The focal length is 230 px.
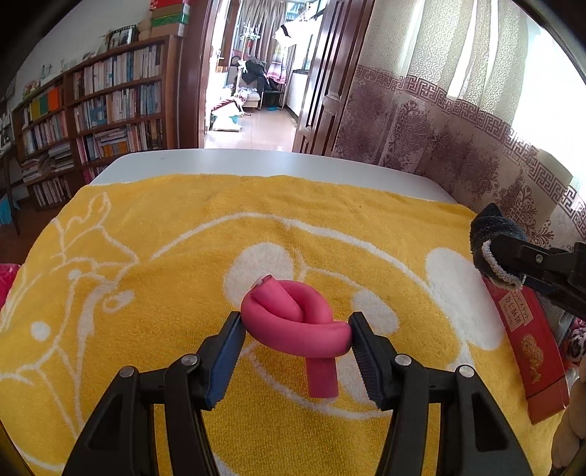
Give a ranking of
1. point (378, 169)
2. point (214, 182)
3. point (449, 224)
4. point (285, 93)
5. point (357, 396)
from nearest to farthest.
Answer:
point (357, 396) → point (214, 182) → point (449, 224) → point (378, 169) → point (285, 93)

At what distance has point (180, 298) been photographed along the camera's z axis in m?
0.154

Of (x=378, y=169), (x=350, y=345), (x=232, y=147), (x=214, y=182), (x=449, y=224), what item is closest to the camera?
(x=350, y=345)

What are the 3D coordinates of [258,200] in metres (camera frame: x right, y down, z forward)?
(-0.046, -0.070, 0.265)

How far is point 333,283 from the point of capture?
0.629 feet

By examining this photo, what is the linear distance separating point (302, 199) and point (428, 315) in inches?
7.86

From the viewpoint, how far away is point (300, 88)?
3097 millimetres

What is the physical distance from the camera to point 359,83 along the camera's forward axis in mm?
578

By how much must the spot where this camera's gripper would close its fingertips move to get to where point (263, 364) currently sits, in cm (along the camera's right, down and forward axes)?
(-2.1, 3.4, 0.2)

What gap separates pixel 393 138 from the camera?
468mm

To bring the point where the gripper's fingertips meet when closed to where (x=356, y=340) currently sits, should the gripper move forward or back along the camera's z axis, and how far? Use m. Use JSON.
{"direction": "back", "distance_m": 0.034}

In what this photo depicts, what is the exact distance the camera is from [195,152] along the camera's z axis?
0.363 m

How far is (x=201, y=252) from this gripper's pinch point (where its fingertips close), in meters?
0.112

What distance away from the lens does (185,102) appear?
1072 millimetres

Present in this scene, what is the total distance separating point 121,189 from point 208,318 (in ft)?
0.802

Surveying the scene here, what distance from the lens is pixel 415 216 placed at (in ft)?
1.022

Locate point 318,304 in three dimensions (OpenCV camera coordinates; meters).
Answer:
(0.011, 0.024, 0.117)

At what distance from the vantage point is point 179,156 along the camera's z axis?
34.3 centimetres

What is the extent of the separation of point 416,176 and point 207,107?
2.624 metres

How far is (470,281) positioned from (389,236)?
13.0 centimetres

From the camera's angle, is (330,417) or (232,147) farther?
(232,147)

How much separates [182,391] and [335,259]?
0.588 ft

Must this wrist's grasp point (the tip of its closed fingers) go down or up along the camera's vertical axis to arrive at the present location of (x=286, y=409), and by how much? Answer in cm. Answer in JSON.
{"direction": "down", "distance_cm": 5.6}

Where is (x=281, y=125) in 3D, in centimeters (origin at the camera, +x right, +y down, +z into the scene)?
(-22.7, -201.7, 301.3)

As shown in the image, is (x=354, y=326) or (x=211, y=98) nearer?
(x=354, y=326)

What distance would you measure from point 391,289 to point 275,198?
17.3cm

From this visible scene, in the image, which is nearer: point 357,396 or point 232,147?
point 357,396
